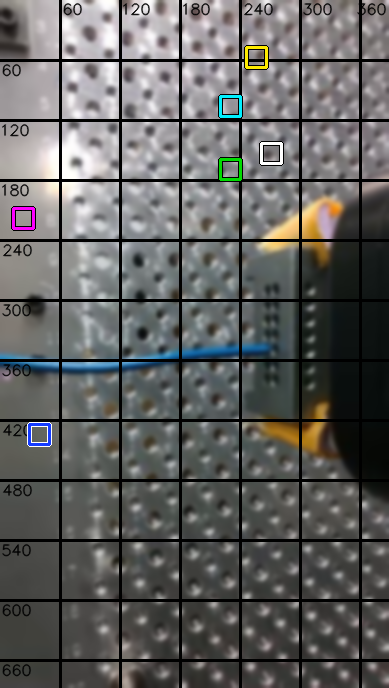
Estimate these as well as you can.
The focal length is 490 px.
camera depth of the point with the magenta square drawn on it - 24.7 centimeters
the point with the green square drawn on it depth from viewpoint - 28.3 centimeters
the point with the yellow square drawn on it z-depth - 29.3 centimeters
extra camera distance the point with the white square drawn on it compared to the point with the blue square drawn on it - 4.5 centimeters
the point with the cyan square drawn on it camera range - 28.4 centimeters
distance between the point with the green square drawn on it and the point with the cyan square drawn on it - 3.7 centimeters
